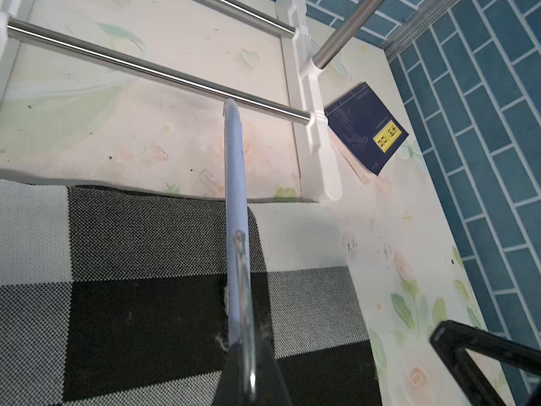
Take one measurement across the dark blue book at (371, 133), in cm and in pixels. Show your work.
Real size ≈ 13.3 cm
Endpoints: (341, 96), (390, 156)
Size in pixels = √((390 - 341)² + (156 - 96)²) = 77 px
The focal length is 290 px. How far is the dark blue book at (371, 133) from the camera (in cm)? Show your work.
Depth = focal length · real size / size in pixels = 290 · 13.3 / 77 = 50.1 cm
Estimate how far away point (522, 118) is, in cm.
50.2
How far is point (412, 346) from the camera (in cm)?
40.1
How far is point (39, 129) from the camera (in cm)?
27.4
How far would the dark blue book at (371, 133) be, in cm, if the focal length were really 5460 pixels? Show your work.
Depth = focal length · real size / size in pixels = 5460 · 13.3 / 77 = 943.1 cm
